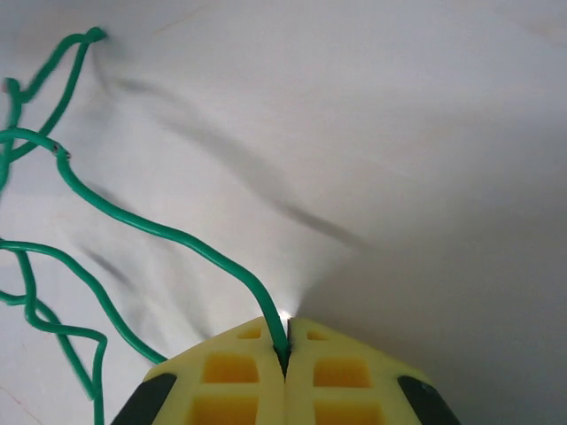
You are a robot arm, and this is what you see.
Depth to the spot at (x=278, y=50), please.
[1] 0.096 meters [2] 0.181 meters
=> 1
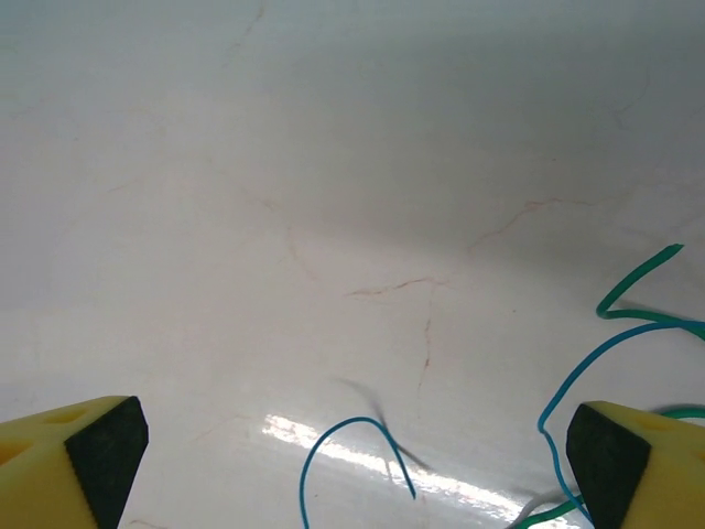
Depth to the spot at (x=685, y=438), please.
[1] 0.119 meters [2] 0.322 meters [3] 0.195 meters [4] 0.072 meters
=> 4
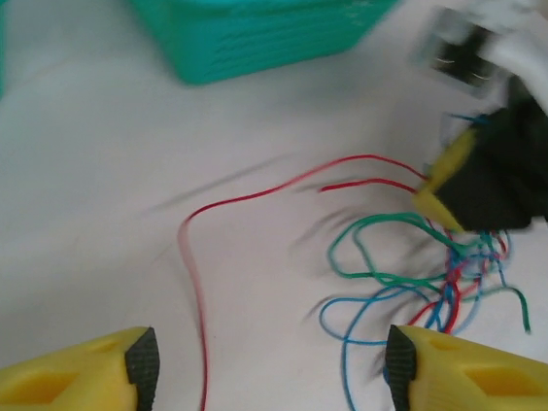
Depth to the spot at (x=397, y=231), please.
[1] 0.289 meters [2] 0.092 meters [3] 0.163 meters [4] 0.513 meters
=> 1
